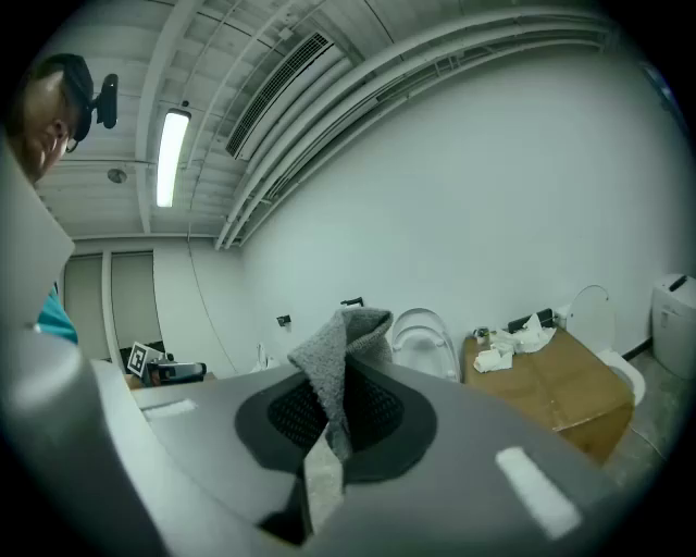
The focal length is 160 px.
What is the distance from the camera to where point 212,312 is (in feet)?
6.893

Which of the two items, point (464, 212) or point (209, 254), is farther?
point (209, 254)

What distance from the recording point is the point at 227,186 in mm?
1730

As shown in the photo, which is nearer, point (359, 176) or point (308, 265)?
point (359, 176)

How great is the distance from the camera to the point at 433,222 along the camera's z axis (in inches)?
40.98

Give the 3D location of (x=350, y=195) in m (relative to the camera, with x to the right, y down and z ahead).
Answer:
(0.044, -0.712, 1.398)

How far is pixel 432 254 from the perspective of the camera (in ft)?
3.487

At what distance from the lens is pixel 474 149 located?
0.798 m

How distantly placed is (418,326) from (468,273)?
508 mm

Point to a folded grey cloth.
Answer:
[339,342]

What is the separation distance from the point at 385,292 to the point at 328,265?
0.614 m

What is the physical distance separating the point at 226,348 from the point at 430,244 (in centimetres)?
297.2

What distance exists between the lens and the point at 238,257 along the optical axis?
8.754 ft

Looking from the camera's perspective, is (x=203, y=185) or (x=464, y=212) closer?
(x=464, y=212)

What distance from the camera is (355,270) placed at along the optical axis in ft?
4.695

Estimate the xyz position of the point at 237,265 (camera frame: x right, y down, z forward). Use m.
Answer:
(-1.925, -0.144, 2.617)

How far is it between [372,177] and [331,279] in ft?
3.260

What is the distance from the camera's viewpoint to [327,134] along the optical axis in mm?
1277
